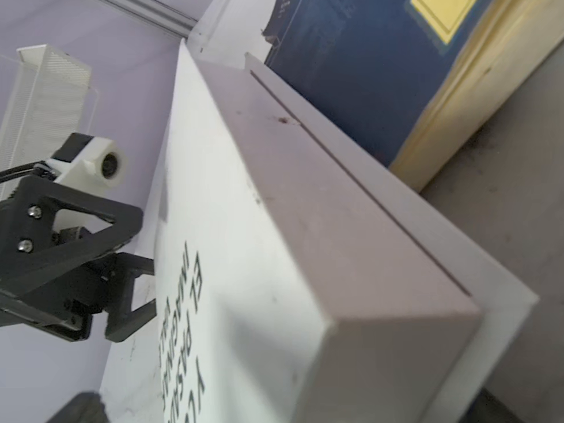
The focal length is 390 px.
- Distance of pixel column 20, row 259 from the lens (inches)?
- Approx. 8.4 in
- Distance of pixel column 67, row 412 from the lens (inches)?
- Approx. 3.4 in
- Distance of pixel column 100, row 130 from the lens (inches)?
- Approx. 26.1 in
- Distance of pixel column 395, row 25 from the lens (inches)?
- Approx. 5.0 in
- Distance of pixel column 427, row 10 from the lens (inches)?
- Approx. 4.5 in
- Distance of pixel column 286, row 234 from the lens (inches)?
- Approx. 2.7 in
